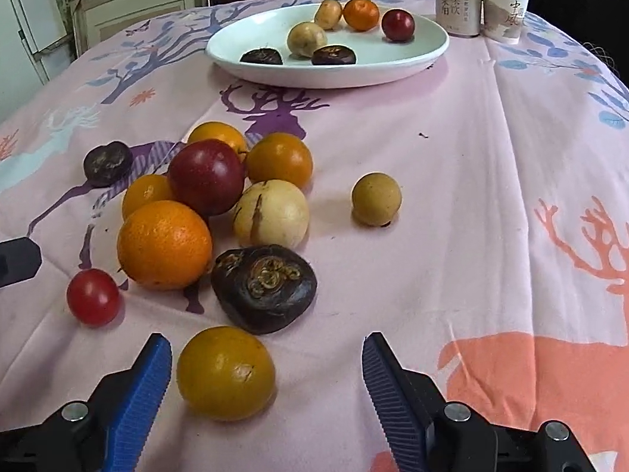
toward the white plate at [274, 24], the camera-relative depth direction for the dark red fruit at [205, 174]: farther
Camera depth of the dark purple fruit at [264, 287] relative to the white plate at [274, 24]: closer.
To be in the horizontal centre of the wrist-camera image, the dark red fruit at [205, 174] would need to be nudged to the right.
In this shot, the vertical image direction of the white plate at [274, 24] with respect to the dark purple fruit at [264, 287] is up.
